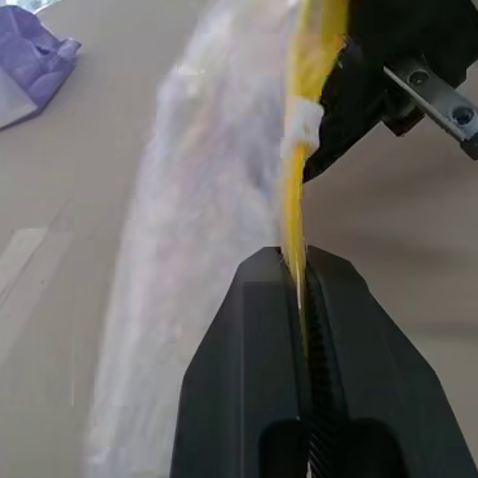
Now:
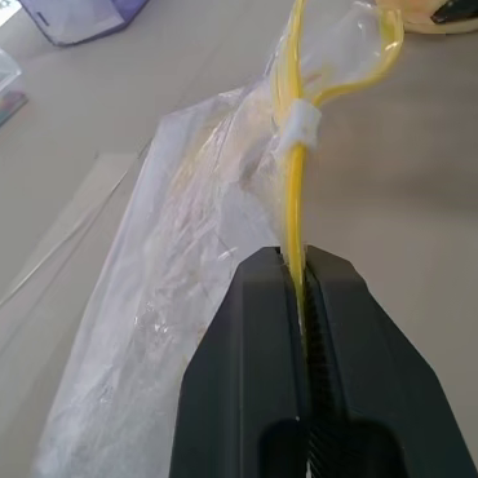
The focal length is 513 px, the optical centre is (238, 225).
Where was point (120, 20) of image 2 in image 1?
[34, 106]
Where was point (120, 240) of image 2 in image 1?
[33, 307]
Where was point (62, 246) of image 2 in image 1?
out of view
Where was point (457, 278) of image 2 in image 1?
hidden
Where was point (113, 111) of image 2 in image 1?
[27, 191]
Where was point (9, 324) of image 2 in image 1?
out of view
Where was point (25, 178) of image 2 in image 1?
out of view
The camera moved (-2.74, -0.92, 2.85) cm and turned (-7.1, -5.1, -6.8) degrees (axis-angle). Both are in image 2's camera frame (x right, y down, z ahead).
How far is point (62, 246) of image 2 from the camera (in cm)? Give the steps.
In image 1: out of view, so can't triangulate
Estimated depth ≈ 25.8 cm
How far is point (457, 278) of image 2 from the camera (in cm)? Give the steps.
In image 1: hidden, so can't triangulate
Estimated depth ≈ 15.5 cm
